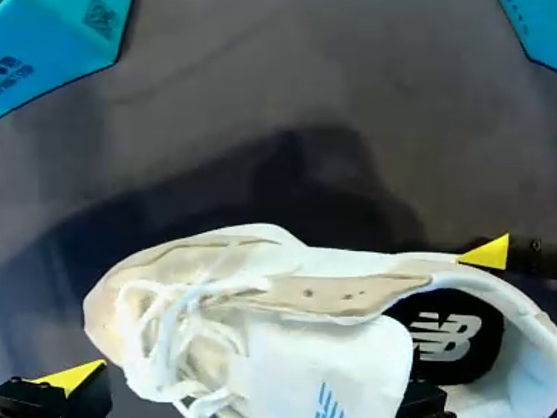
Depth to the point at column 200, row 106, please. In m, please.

I'd estimate 0.230 meters.

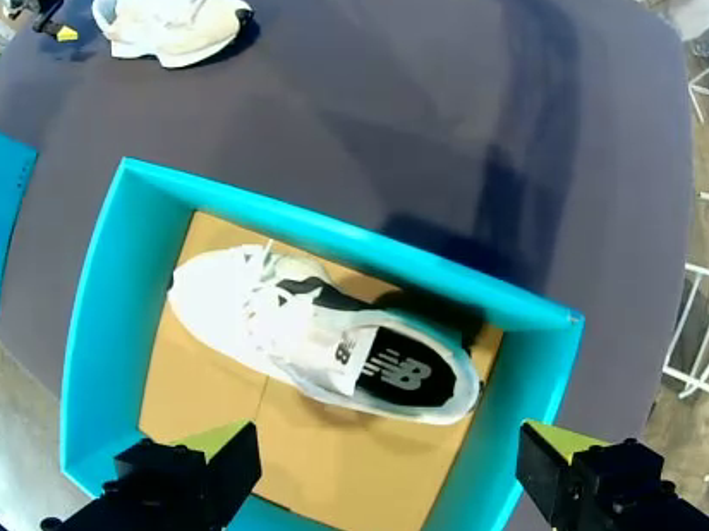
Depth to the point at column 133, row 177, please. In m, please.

I'd estimate 0.262 meters.

